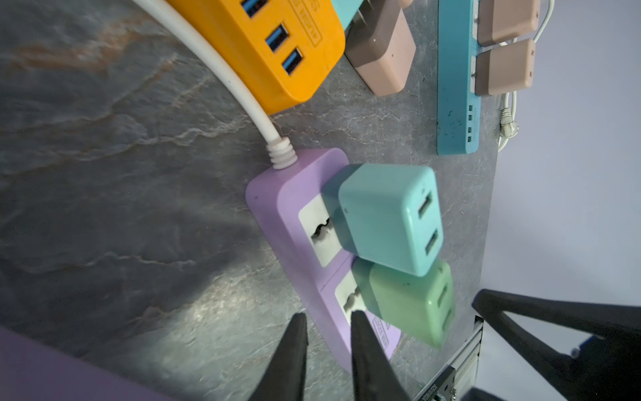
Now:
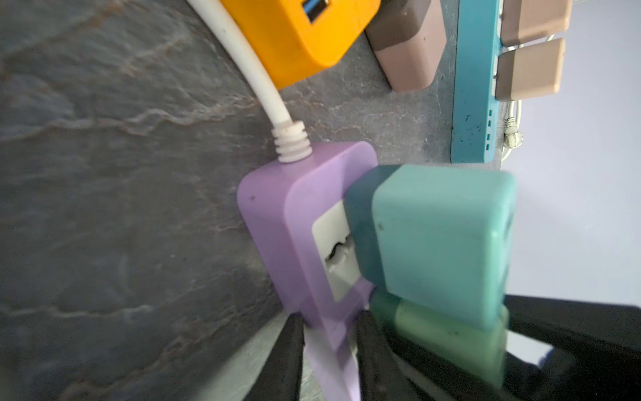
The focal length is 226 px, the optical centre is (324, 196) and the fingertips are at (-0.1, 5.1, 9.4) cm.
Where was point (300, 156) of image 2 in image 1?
[288, 164]
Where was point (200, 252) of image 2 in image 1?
[225, 226]
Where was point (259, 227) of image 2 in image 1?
[262, 217]
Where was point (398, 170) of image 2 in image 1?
[358, 168]
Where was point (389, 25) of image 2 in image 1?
[362, 49]
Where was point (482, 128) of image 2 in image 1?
[463, 122]
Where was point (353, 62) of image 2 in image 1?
[336, 77]
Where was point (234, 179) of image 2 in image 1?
[246, 174]
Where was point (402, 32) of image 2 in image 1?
[373, 53]
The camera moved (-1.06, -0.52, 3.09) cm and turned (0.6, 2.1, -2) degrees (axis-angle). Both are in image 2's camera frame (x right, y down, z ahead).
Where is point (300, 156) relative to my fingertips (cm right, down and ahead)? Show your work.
Match in image 1: (288, 164)
Lens distortion: small, but non-square pixels can throw off triangulation
Depth by eye ~ 8.1 cm
Right of the camera = (x - centre x) * depth / focal length = (300 - 324) * 8.1 / 226 = -0.9 cm
Down from the camera = (y - centre y) * depth / focal length = (156 - 196) * 8.1 / 226 = -1.4 cm
From the fingertips = (right, down, depth) - fingertips = (-0.9, -1.4, 8.1) - (-0.1, 5.1, 9.4) = (-0.8, -6.5, -1.3) cm
Between the fingers? no
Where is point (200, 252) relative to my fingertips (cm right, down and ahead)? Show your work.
Match in image 1: (225, 226)
Lens distortion: small
Corrected for the turn = (225, 226) rotated by (-0.6, -2.1, 2) degrees = (214, 225)
Shift in y = 225 - 252 = -27 px
Pixels from centre = 225 - 196 = 29 px
Depth = (focal length * move down - pixels from centre * move ahead) / shift = (226 * (-0.52) - 29 * 3.09) / (-27) = (-117.52 - 89.61) / (-27) = -207.13 / (-27) = 7.7 cm
Right of the camera = (x - centre x) * depth / focal length = (200 - 324) * 7.7 / 226 = -4.2 cm
Down from the camera = (y - centre y) * depth / focal length = (252 - 196) * 7.7 / 226 = 1.9 cm
From the fingertips = (right, down, depth) - fingertips = (-4.2, 1.9, 7.7) - (-0.1, 5.1, 9.4) = (-4.1, -3.2, -1.7) cm
Between the fingers? no
